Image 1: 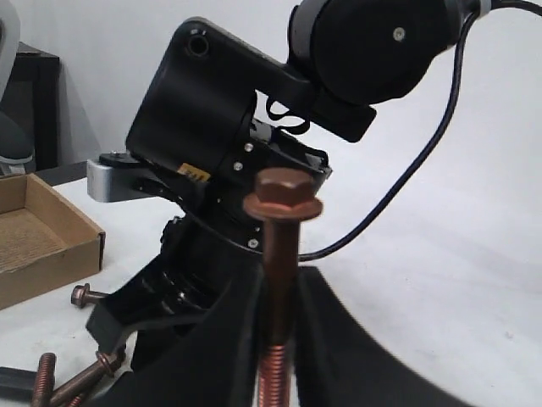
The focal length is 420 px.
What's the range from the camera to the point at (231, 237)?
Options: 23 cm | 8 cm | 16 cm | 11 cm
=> 23 cm
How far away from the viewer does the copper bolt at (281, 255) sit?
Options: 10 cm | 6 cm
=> 10 cm
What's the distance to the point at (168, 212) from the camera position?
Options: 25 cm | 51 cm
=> 51 cm
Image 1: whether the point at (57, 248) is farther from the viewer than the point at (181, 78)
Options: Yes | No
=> Yes
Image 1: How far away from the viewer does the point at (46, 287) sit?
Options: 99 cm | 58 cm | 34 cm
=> 34 cm
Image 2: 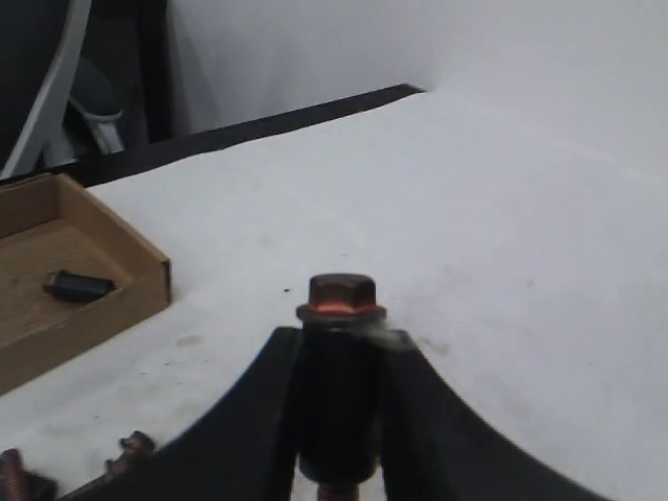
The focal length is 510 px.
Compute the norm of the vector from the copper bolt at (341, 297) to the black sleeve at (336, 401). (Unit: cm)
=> 2 cm
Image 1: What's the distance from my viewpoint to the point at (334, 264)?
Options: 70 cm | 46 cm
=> 46 cm
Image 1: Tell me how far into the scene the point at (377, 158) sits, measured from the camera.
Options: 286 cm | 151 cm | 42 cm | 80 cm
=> 80 cm
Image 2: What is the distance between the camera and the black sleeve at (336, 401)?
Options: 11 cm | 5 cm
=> 11 cm
